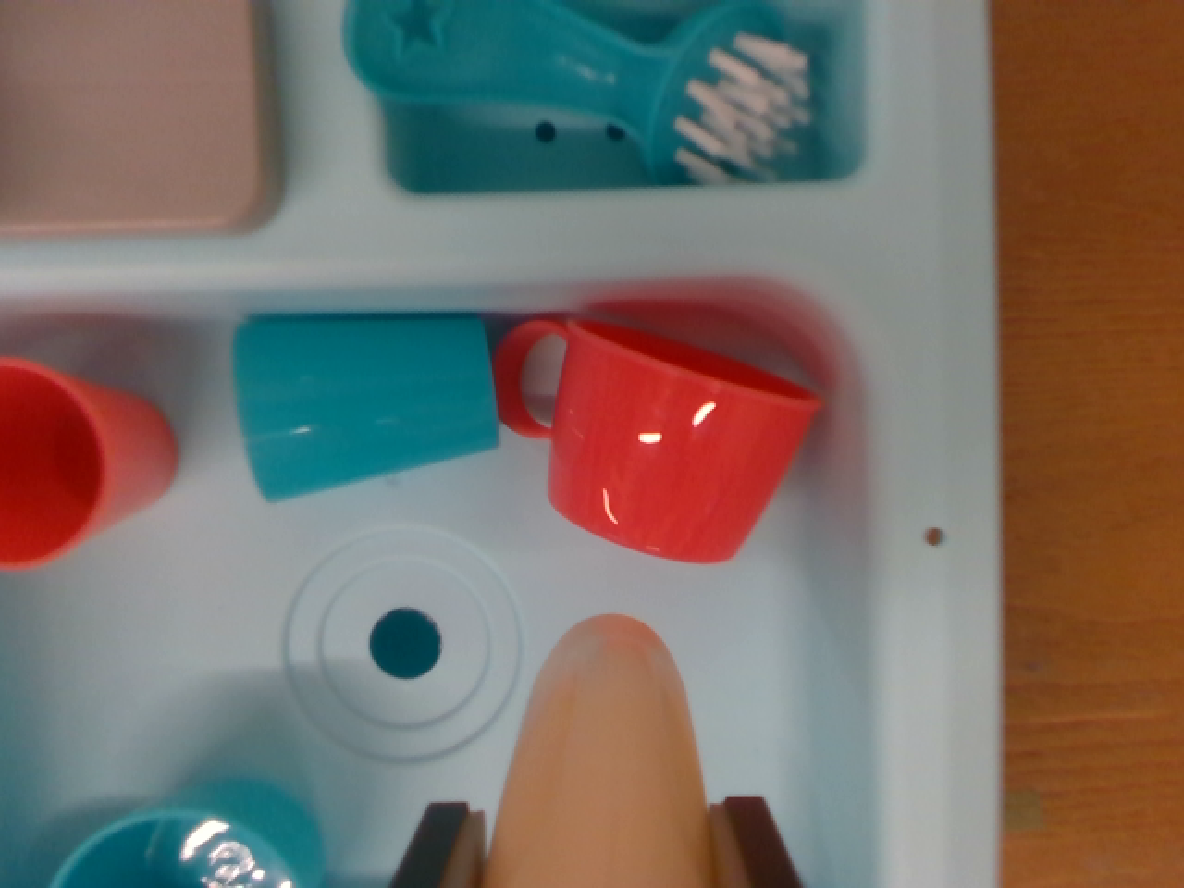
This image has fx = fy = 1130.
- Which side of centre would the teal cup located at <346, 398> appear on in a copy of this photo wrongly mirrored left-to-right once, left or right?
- right
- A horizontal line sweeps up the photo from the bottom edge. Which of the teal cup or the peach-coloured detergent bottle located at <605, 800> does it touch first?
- the peach-coloured detergent bottle
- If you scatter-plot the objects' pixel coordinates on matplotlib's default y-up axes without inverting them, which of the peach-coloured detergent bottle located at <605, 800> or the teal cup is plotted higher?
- the peach-coloured detergent bottle
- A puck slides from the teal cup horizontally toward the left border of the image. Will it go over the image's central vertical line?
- no
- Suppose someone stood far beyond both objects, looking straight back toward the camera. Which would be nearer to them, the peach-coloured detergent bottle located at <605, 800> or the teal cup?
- the teal cup
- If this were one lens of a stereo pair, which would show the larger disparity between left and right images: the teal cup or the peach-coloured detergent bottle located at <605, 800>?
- the peach-coloured detergent bottle
